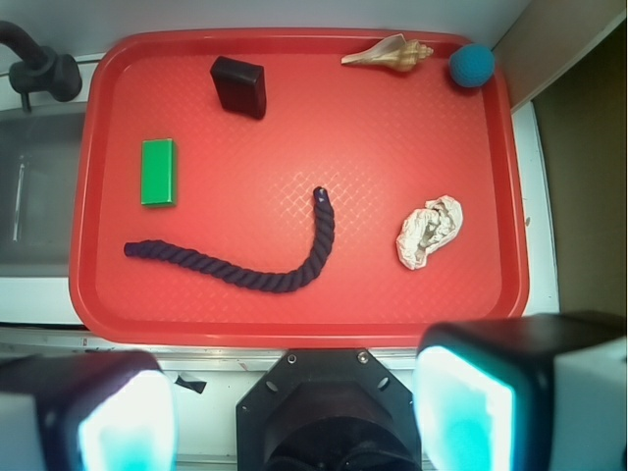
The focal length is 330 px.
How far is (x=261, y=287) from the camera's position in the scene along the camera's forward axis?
0.908 ft

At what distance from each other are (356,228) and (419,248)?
0.058 m

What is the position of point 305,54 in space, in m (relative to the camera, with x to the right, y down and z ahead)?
(0.007, -0.183, 0.313)

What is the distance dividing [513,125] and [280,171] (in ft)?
0.816

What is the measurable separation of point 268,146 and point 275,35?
0.355 ft

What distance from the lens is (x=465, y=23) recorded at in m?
0.300

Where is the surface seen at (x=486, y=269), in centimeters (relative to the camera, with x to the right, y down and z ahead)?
(17.4, 2.7, 29.3)

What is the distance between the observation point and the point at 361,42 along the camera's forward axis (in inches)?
12.10

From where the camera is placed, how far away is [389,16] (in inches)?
11.66

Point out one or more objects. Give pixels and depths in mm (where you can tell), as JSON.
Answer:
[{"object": "dark blue rope", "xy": [268, 281]}, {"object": "teal ball", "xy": [471, 66], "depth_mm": 296}, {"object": "black box", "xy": [237, 86], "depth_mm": 273}, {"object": "red tray", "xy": [294, 330], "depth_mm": 273}, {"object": "white paper", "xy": [429, 231], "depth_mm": 285}, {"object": "seashell", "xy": [390, 52], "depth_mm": 304}]

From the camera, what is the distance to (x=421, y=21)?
30.1 centimetres

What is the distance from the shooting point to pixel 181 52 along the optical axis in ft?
1.001

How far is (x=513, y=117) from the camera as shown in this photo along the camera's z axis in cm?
32.2

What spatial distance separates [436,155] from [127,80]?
307 millimetres

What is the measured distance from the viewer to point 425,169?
11.90 inches
